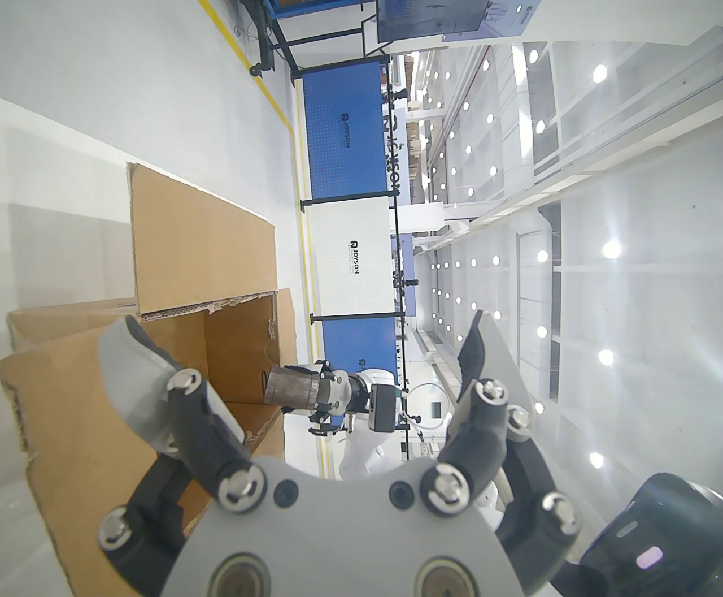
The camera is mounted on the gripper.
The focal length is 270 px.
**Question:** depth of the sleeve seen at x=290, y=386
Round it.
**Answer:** 0.37 metres, roughly.

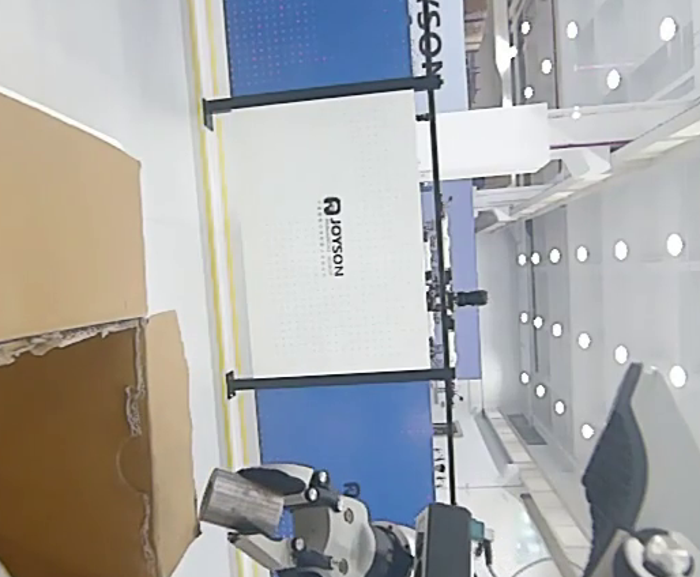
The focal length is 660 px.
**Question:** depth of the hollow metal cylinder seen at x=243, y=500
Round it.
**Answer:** 0.42 metres, roughly.

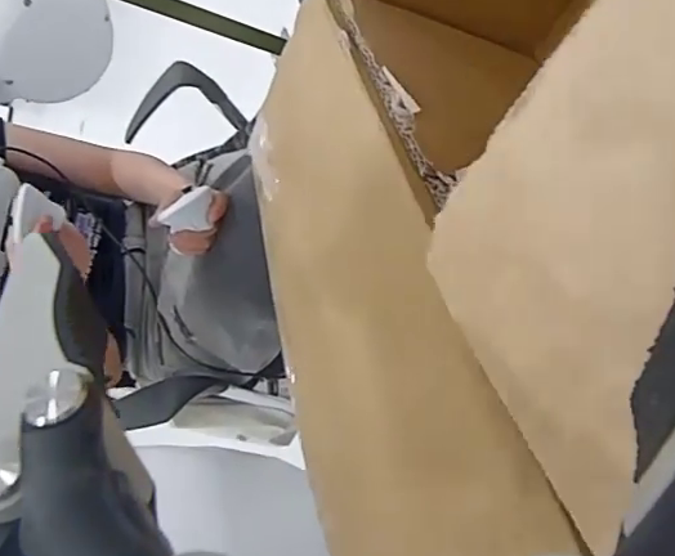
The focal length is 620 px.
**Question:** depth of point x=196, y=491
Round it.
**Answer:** 0.43 metres, roughly.

